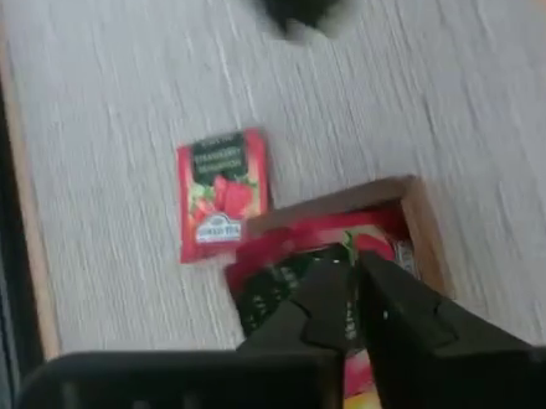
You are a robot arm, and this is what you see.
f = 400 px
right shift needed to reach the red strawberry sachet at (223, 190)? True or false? False.
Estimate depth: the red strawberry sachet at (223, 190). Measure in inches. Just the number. 9.7
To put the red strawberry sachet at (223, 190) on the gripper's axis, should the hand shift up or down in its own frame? down
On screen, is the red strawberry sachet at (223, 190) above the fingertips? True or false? True.
